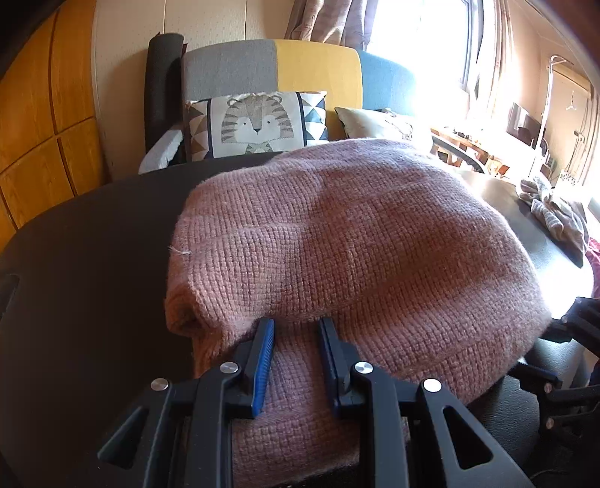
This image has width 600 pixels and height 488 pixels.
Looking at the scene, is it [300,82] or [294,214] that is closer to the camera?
[294,214]

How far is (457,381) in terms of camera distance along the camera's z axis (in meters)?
0.076

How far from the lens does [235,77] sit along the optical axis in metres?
0.652

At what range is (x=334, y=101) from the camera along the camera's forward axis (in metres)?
0.782

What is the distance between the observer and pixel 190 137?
0.677m

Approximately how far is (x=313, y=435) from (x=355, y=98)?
108.9 cm

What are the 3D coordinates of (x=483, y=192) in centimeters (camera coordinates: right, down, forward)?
(45.9, -17.0, 40.3)

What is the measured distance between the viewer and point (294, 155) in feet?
0.700

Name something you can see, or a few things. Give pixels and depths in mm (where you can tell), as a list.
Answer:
- pink knit sweater (375,240): 129 mm
- dark table (93,244)

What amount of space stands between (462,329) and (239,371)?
107mm

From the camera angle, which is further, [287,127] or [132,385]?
[287,127]

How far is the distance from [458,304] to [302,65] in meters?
0.995

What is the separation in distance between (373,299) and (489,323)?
7.0 centimetres

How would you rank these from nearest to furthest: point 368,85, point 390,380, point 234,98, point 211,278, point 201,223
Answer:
1. point 390,380
2. point 211,278
3. point 201,223
4. point 234,98
5. point 368,85

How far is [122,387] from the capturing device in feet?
0.369

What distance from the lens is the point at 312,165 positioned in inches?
7.23

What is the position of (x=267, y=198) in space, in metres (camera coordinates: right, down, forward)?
(-0.020, -0.045, 0.158)

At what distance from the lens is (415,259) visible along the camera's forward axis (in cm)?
12.1
